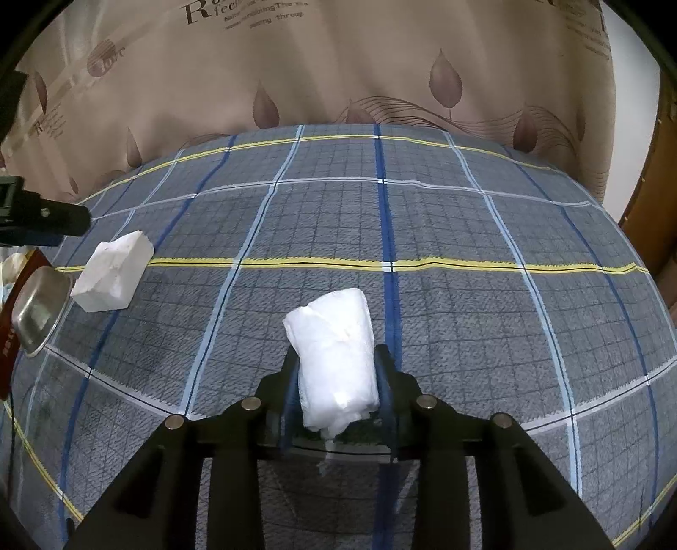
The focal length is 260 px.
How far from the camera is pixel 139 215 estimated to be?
0.815 feet

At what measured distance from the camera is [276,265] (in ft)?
0.563

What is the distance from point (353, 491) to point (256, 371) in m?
0.076

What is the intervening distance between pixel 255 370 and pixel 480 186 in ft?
0.858

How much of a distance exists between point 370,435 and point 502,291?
12.0 cm

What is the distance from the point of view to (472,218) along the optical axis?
194mm

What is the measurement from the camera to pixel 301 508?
81mm

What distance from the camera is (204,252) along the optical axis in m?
0.188

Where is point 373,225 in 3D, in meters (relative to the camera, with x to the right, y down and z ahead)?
(0.027, -0.046, 0.191)

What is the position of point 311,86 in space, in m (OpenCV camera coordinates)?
(-0.035, -0.277, 0.283)

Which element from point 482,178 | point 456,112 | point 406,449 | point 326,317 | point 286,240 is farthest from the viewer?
point 456,112

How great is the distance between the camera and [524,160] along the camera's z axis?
284 millimetres

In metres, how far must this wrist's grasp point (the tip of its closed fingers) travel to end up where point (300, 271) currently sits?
0.065

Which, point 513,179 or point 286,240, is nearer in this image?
point 286,240

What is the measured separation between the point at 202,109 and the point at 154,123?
0.104 m

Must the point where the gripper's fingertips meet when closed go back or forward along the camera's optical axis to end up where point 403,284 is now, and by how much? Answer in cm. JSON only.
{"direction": "forward", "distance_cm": 2.6}

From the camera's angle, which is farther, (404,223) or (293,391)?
(404,223)

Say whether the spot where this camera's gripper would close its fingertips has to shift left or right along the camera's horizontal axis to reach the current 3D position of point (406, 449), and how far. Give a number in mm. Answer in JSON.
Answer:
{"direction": "right", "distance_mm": 19}

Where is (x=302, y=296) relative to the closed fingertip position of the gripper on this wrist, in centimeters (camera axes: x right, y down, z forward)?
(-2.1, -3.1, 2.5)

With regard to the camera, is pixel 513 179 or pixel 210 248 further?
pixel 513 179

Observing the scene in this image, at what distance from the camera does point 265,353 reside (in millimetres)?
132

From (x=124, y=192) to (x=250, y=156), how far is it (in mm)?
248

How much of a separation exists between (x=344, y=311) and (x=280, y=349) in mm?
42

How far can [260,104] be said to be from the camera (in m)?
0.304

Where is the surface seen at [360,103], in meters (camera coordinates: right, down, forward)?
(0.033, -0.261, 0.303)

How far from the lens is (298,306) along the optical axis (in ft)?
0.491

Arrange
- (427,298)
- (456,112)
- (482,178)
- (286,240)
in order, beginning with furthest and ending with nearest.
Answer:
1. (456,112)
2. (482,178)
3. (286,240)
4. (427,298)
